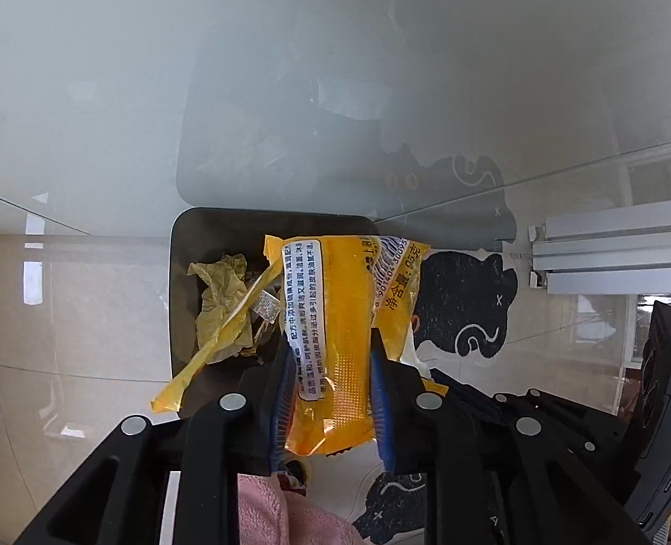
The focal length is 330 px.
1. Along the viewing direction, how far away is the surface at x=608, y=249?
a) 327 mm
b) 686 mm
b)
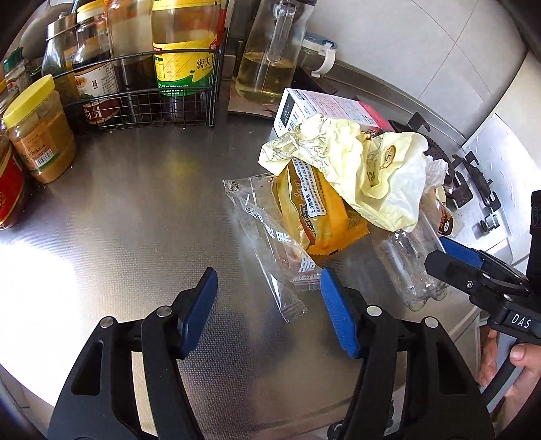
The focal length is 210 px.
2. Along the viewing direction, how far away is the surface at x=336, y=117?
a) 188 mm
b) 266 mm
a)
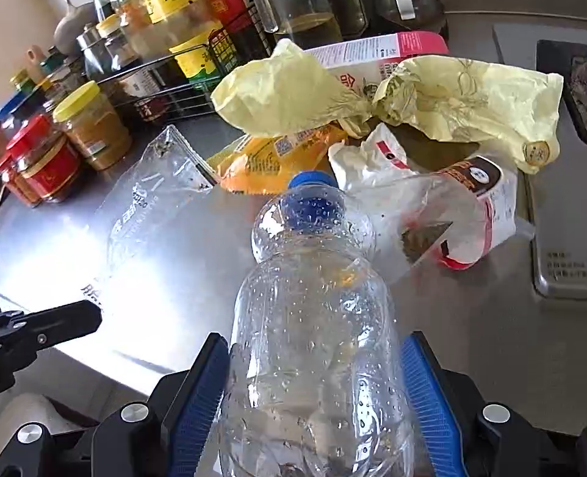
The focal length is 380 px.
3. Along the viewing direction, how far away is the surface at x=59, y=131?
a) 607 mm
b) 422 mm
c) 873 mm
b)
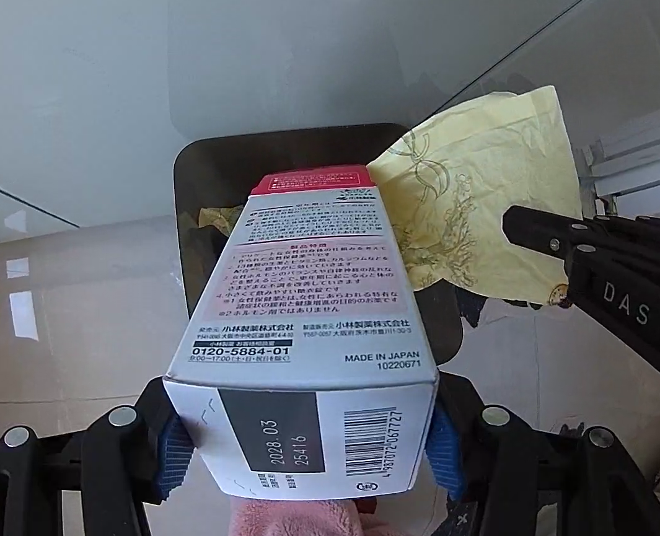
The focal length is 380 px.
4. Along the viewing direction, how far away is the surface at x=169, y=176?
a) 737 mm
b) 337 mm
b)
